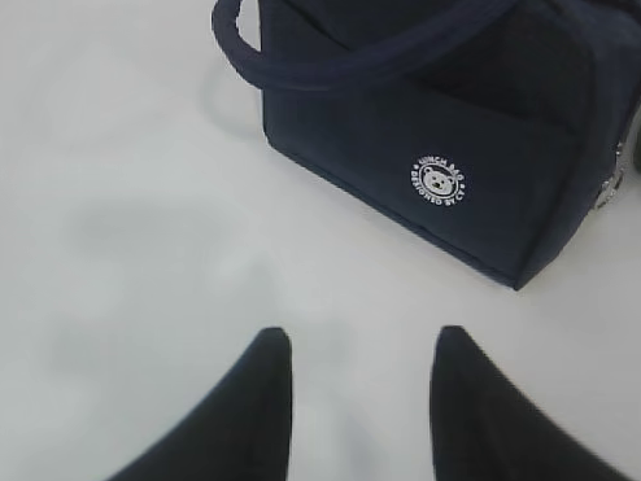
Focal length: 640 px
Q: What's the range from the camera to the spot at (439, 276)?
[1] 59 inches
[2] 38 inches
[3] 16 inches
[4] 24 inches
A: 3
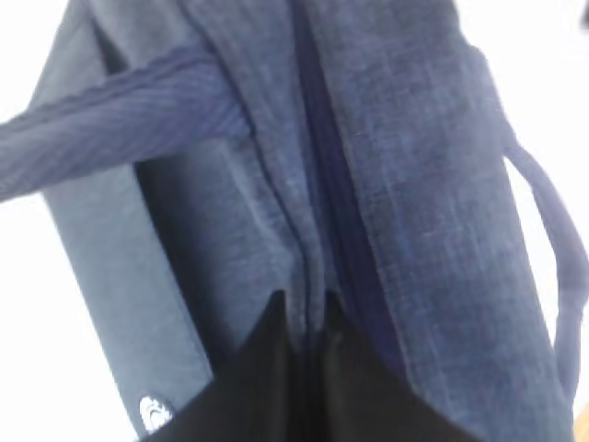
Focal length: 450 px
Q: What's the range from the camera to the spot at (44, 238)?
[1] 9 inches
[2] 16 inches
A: 1
